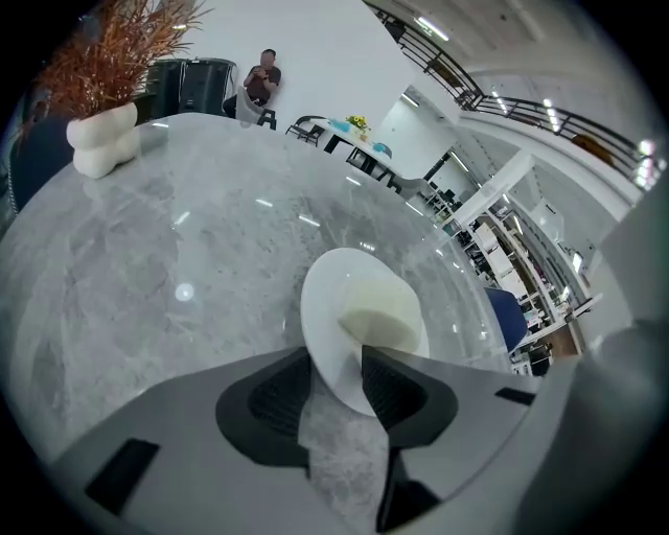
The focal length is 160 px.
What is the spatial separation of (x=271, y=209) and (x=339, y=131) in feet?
3.533

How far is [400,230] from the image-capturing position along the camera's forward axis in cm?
30.8

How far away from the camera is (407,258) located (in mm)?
253

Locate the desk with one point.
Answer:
(157, 272)

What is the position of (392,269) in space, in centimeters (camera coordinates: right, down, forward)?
(7.7, 0.0, 21.2)

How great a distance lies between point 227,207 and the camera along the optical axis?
136mm

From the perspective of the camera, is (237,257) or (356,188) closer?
(237,257)

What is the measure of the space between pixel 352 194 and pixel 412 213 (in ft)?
0.812

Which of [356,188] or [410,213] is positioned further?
[410,213]

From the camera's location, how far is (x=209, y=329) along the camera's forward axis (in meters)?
0.080

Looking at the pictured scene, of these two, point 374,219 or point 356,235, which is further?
point 374,219

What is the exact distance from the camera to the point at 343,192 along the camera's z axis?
0.914ft

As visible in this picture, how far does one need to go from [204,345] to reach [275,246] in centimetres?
9.8

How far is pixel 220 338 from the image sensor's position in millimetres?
80

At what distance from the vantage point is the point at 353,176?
37.6 cm

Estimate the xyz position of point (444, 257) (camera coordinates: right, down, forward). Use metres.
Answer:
(0.288, -0.030, 0.373)

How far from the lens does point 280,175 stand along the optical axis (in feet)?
0.709

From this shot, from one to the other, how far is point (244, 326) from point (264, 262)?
2.17 inches
